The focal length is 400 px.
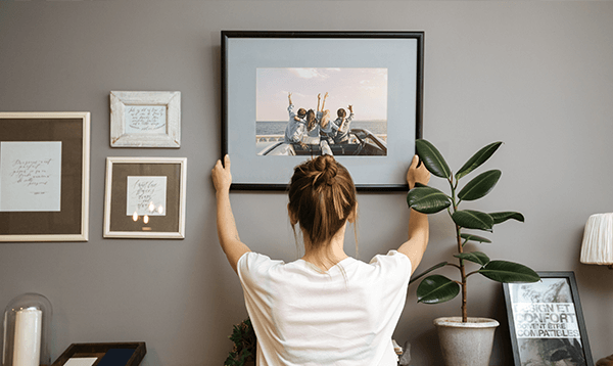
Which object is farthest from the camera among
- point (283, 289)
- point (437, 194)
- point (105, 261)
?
point (105, 261)

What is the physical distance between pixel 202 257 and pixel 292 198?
2.24 ft

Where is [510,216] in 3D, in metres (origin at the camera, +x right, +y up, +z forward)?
(0.71, -0.12, 1.41)

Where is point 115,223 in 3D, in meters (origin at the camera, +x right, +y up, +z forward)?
(-0.76, -0.16, 1.60)

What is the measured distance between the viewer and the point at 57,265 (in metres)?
1.59

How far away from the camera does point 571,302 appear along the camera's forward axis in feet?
5.07

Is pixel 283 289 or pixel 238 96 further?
pixel 238 96

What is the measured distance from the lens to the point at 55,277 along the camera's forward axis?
62.6 inches

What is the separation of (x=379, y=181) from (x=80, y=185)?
3.93 feet

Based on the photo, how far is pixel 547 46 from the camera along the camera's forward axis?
164 cm

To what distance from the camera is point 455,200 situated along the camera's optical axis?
1.54 m

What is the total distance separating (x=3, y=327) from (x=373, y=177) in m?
1.57

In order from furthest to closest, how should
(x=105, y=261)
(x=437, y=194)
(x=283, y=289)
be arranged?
(x=105, y=261) > (x=437, y=194) > (x=283, y=289)

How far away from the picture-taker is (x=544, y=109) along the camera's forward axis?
1.64m

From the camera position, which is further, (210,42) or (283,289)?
(210,42)

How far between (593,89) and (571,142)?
0.24 metres

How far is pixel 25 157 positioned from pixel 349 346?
4.81 feet

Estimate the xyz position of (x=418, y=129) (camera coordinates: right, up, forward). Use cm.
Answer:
(44, 21, 159)

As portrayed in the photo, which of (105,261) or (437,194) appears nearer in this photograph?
(437,194)

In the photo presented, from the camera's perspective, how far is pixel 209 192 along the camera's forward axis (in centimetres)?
161

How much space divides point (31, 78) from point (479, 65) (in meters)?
1.82

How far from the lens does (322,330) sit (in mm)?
1019

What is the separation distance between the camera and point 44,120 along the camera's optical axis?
1618 mm
